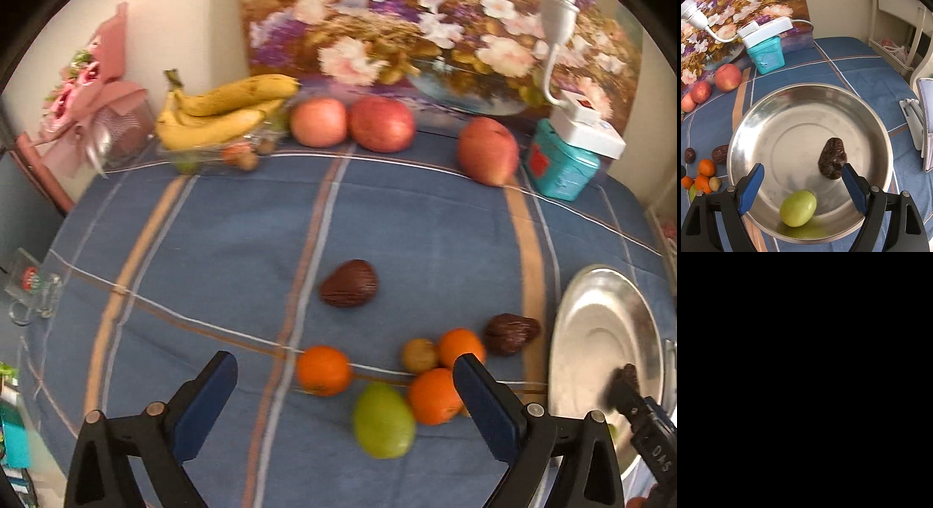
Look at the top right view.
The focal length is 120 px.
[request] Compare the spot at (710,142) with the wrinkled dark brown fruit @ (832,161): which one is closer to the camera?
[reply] the wrinkled dark brown fruit @ (832,161)
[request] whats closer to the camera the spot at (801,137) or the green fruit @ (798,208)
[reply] the green fruit @ (798,208)
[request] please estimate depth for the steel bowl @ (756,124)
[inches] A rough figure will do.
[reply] 7 in
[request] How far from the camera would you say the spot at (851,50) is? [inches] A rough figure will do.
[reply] 12 in
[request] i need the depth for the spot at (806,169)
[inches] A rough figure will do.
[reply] 6 in
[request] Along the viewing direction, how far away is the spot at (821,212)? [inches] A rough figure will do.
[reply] 5 in
